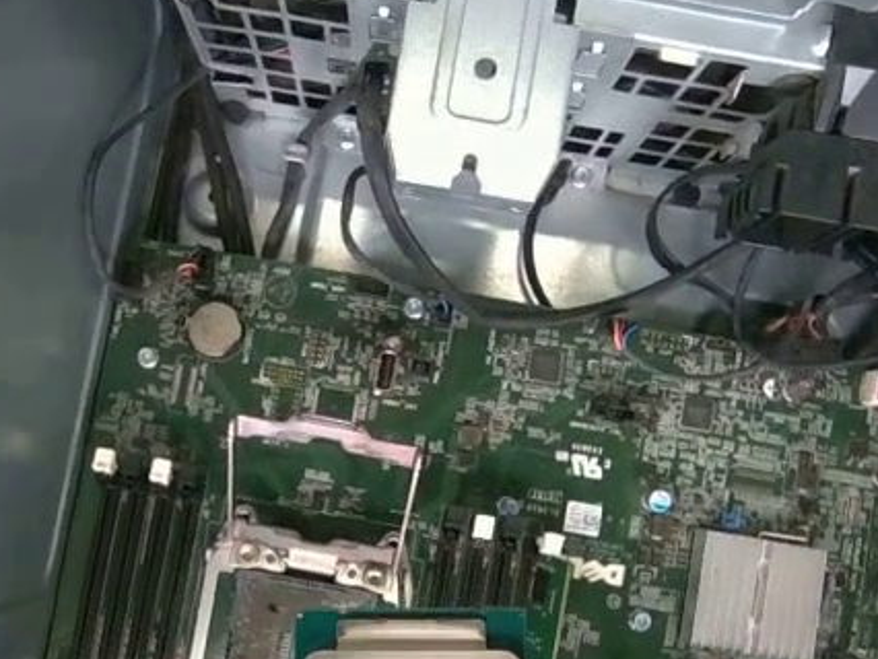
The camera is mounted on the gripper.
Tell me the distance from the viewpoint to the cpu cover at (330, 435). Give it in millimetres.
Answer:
About 302 millimetres
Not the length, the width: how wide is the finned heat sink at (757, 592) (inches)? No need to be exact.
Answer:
About 2 inches
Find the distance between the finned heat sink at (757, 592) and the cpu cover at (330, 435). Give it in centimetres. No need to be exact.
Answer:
About 16 centimetres
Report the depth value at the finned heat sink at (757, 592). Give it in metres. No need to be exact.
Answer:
About 0.29 metres
